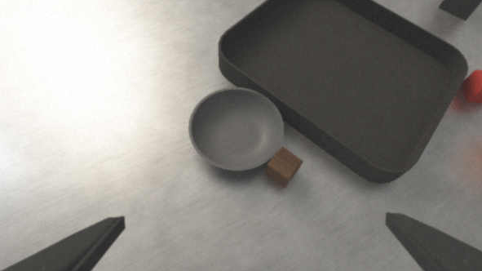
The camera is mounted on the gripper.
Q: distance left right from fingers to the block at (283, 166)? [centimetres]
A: 3.0 cm to the right
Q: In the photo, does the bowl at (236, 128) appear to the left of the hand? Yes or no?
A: Yes
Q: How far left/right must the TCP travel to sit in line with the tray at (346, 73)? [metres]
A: 0.129 m to the right
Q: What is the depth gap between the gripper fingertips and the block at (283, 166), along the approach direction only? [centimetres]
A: 20.5 cm
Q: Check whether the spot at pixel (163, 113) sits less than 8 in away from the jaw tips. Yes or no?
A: No
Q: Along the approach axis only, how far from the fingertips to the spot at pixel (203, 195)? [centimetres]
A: 20.6 cm
